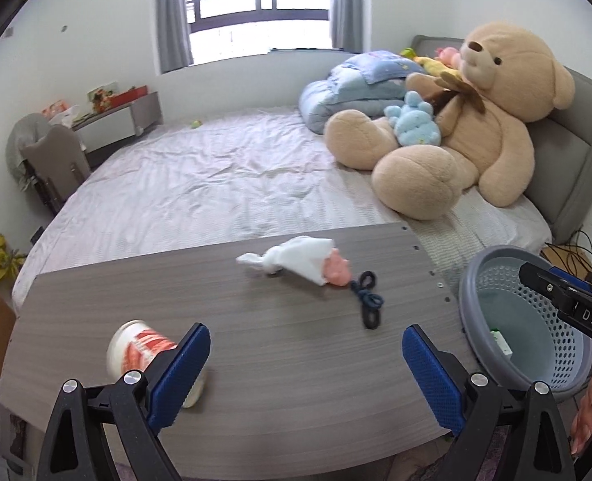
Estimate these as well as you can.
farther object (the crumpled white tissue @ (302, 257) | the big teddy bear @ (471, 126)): the big teddy bear
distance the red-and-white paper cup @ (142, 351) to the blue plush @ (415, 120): 0.87 metres
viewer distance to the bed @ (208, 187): 0.70 metres
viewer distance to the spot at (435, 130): 0.65 metres
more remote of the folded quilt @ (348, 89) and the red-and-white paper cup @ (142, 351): the folded quilt
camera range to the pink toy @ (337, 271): 0.29 metres
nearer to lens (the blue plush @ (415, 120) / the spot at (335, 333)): the spot at (335, 333)
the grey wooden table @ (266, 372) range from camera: 0.22 metres
